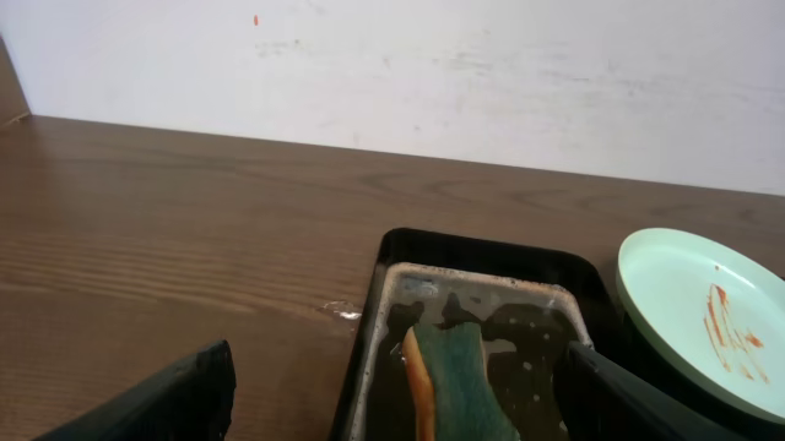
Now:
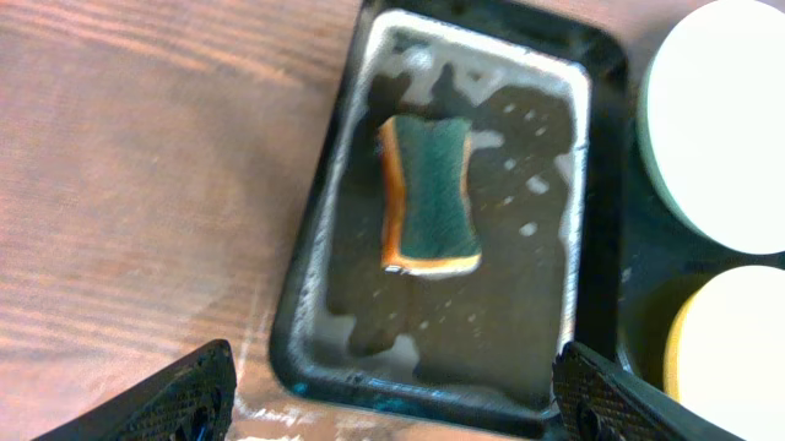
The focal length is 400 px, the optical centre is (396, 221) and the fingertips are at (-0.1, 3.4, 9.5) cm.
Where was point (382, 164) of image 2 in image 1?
[407, 370]
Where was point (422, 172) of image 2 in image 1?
[446, 369]
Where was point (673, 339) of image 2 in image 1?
out of view
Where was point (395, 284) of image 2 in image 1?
out of view
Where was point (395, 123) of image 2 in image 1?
[414, 330]
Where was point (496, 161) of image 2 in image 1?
[514, 363]
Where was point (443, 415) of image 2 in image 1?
out of view
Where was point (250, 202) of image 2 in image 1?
[281, 421]
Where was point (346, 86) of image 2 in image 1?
[368, 312]
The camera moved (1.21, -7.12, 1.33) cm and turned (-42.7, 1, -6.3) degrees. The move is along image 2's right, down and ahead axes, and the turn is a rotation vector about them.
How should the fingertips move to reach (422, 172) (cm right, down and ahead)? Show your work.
Same point in image 1: (446, 369)
Lens distortion: small
With the camera's turn undone = (446, 369) rotated by (42.7, -1, 6.3) degrees = (440, 61)
Disparity in y = 61 - 172 = -111 px
Pixels from centre = 61 - 221 = -160 px
Depth = (focal length · move down - pixels from centre · move ahead) / disparity = (400 · (-7.12) - (-160) · 1.33) / (-111) = (-2848 - (-212.8)) / (-111) = -2635.2 / (-111) = 23.7 cm
Right of the camera = (x - centre x) · depth / focal length = (422 - 396) · 23.7 / 400 = 1.5 cm
Down from the camera = (y - centre y) · depth / focal length = (172 - 221) · 23.7 / 400 = -2.9 cm
From the fingertips = (right, down, depth) - fingertips = (1.5, -2.9, 23.7) - (-0.1, 3.4, 9.5) = (1.6, -6.3, 14.2) cm
If I closed now, would that point be between the fingertips? no
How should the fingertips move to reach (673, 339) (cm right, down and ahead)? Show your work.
Same point in image 1: out of view, so can't triangulate
Estimated depth ≈ 25.7 cm
Right of the camera ≈ 18.1 cm
Down from the camera ≈ 7.7 cm
From the fingertips = (right, down, depth) - fingertips = (18.1, 7.7, 25.7) - (-0.1, 3.4, 9.5) = (18.2, 4.3, 16.2) cm
If I closed now, would that point be between the fingertips? no
